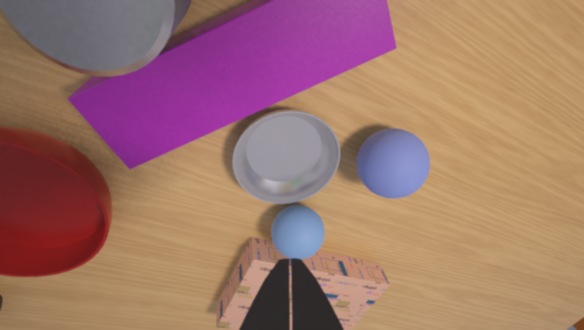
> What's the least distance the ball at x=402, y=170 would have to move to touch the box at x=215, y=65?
0.07 metres
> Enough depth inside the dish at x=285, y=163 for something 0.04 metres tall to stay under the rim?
Nope
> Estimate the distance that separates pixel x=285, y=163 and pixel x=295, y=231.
0.07 metres
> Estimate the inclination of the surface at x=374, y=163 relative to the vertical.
28 degrees
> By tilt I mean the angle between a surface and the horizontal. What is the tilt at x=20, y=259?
79 degrees
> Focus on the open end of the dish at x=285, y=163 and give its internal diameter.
0.10 metres
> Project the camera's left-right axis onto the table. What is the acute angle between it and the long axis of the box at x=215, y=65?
22 degrees
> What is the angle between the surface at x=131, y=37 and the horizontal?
0 degrees
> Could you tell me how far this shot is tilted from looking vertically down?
34 degrees
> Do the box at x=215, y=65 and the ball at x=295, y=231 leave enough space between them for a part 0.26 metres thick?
Nope
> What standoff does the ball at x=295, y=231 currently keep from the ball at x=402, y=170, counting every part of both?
0.06 metres
